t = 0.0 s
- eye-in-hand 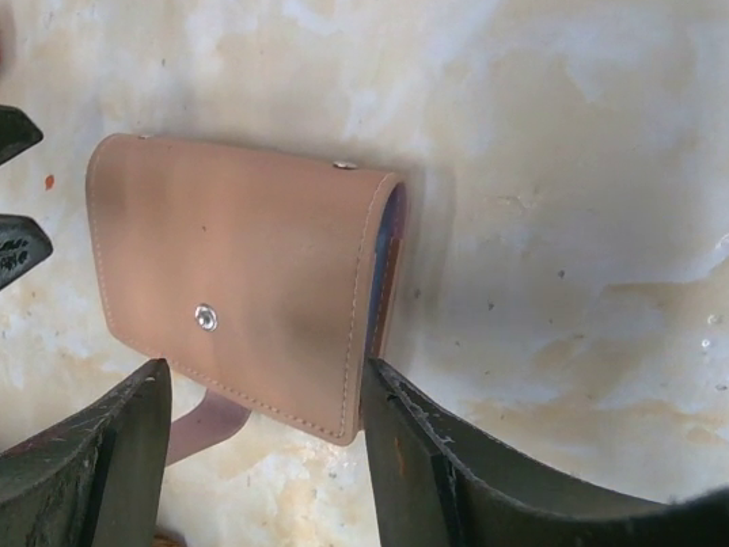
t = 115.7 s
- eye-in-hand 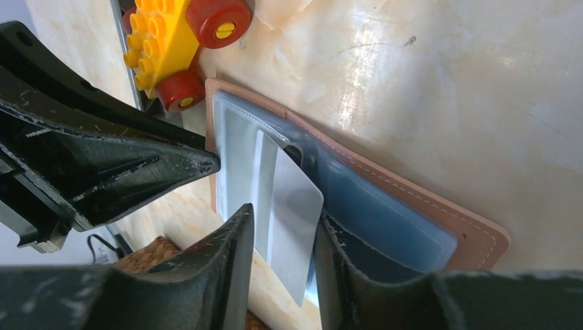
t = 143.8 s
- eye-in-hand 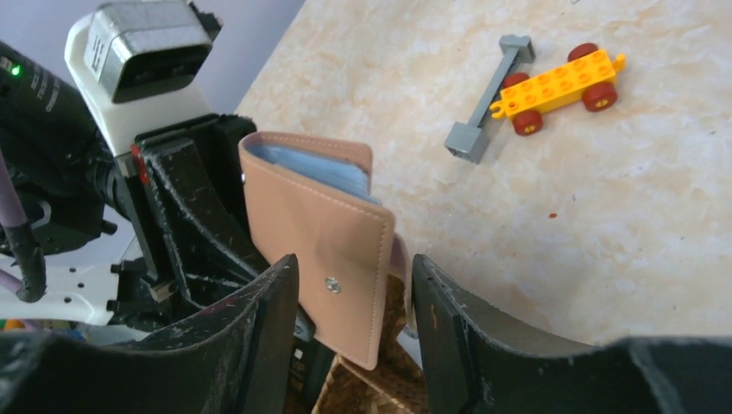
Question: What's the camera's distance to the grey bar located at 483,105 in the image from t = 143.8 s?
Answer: 39.4 centimetres

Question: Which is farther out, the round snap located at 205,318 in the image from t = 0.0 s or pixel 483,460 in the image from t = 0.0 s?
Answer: the round snap located at 205,318 in the image from t = 0.0 s

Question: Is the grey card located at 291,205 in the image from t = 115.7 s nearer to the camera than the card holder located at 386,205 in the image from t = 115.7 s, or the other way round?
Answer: the card holder

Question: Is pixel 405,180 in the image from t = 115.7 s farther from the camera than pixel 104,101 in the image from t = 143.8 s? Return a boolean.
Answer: false

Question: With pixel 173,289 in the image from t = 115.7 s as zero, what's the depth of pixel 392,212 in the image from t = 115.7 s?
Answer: 6.9 centimetres

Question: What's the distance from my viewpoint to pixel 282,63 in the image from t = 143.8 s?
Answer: 66.3 centimetres

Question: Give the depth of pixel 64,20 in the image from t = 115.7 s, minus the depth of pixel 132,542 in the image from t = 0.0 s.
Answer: 25.9 centimetres

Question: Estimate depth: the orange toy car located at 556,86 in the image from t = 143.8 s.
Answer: 35.2 centimetres

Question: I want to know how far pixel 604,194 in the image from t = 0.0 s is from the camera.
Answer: 13.6 centimetres

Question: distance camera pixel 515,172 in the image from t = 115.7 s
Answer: 8.7 centimetres

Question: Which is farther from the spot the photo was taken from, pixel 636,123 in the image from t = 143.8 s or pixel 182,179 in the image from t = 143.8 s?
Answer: pixel 636,123 in the image from t = 143.8 s

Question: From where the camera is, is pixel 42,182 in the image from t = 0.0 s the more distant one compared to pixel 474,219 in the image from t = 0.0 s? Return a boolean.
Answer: true

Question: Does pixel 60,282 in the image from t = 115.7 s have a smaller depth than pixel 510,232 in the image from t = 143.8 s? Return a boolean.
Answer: true

